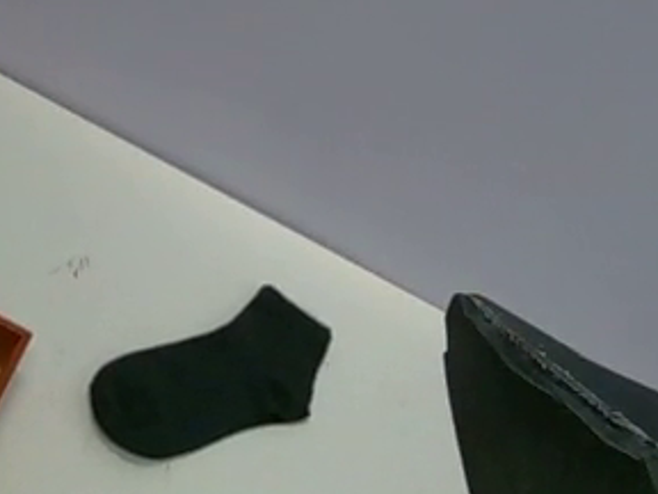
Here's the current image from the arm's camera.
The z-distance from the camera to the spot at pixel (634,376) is 100.8 cm.
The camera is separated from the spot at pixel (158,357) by 71.8 cm.
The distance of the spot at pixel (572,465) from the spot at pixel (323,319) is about 76.4 cm.
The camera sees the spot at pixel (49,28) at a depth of 79.1 cm.
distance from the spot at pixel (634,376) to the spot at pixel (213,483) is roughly 52.5 cm
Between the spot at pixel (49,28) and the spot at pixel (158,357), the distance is 32.2 cm.
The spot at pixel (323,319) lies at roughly 86.5 cm from the camera.
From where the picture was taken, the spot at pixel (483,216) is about 88.3 cm away.
